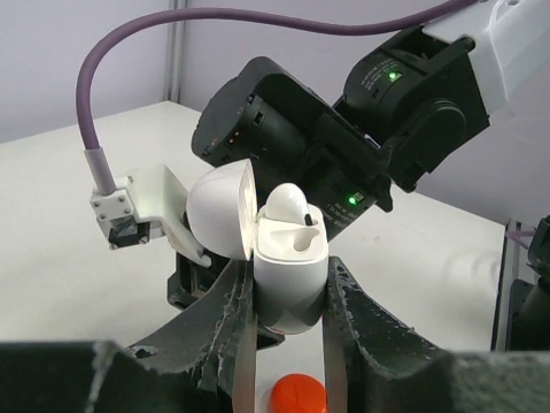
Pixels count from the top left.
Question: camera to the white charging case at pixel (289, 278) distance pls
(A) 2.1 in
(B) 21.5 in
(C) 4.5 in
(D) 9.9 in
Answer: C

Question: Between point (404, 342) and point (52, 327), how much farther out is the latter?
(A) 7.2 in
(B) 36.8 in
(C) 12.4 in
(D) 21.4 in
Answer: C

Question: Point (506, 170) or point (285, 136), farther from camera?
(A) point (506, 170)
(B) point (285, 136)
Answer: A

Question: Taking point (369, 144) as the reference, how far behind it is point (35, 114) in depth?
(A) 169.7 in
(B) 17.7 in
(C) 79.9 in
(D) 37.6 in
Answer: B

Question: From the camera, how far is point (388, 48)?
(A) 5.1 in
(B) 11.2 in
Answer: B

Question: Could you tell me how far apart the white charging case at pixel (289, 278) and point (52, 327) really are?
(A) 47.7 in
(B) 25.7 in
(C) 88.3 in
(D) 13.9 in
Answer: D

